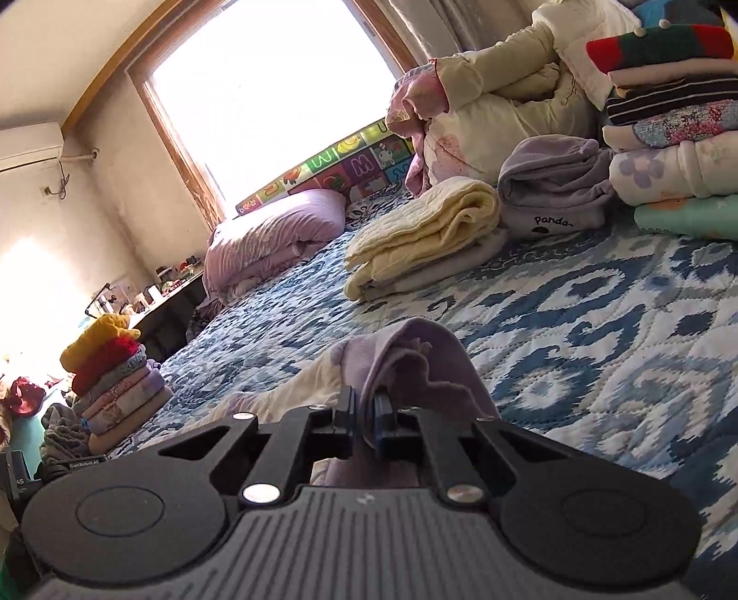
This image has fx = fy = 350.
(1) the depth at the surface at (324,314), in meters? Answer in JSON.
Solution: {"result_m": 0.568}
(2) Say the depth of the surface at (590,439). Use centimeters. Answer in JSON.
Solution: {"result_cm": 14.9}
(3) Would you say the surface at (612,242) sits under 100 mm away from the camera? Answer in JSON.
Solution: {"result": false}
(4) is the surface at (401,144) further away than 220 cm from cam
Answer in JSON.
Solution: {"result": false}
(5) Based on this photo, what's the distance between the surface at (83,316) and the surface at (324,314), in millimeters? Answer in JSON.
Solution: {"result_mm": 1799}
